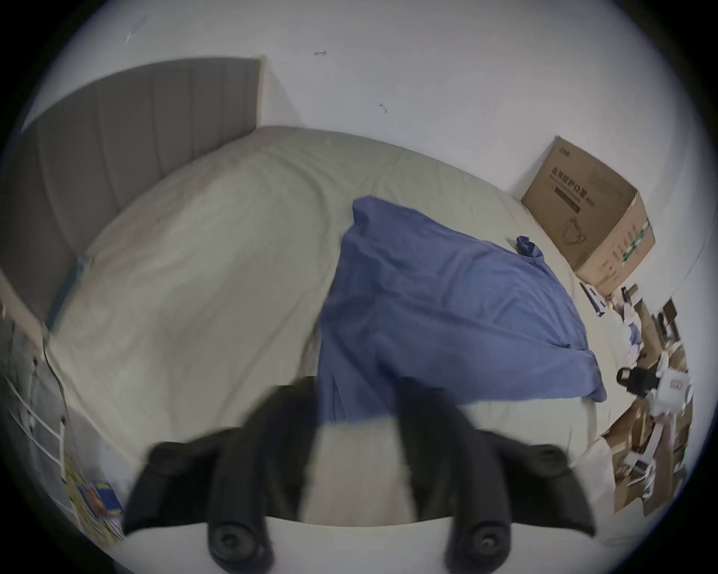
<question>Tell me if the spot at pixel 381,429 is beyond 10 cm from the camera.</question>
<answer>yes</answer>
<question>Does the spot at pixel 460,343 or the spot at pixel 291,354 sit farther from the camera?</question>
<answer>the spot at pixel 460,343</answer>
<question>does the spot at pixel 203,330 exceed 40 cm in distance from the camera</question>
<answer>no</answer>
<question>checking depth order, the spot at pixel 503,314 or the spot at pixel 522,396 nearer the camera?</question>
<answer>the spot at pixel 522,396</answer>
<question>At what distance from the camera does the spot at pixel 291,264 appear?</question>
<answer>26.3 cm</answer>
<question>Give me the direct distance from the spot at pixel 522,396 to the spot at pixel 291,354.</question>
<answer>30.7 cm</answer>
